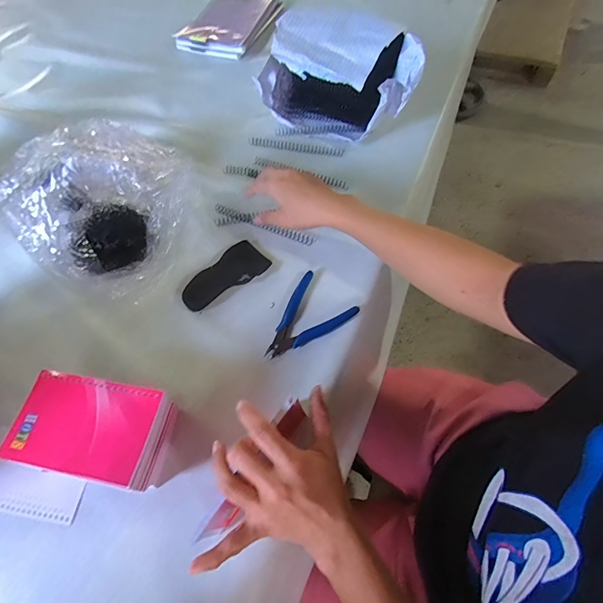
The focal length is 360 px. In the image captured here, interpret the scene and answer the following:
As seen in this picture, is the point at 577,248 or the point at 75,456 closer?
the point at 75,456

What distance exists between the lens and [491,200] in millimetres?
1539

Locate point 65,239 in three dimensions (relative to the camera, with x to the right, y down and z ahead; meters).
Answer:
(-0.310, -0.080, 0.465)

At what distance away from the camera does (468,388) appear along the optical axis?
1.748 ft

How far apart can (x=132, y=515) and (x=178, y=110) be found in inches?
25.28

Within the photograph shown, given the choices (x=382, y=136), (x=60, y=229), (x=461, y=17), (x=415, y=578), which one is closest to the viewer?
(x=415, y=578)

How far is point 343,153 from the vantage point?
0.57 m

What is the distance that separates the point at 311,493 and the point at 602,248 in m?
1.67

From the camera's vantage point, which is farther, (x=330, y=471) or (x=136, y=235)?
(x=136, y=235)

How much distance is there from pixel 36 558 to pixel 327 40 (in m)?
0.71

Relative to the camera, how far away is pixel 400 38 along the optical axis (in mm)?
498

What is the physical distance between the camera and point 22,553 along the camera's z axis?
351 mm

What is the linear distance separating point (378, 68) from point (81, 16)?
75.3 centimetres

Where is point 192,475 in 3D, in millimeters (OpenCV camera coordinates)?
(-114, 182, 374)

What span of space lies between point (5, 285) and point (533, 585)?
2.145ft

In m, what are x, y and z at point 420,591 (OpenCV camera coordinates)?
(0.135, 0.330, 0.411)

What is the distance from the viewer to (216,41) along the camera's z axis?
69.8 cm

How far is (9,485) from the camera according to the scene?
0.38m

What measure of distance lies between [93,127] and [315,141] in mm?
323

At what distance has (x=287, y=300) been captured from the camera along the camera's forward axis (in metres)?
0.46

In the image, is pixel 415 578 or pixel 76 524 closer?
pixel 76 524

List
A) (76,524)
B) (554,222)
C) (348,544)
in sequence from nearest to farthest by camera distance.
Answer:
(348,544) < (76,524) < (554,222)

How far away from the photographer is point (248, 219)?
51.6 centimetres
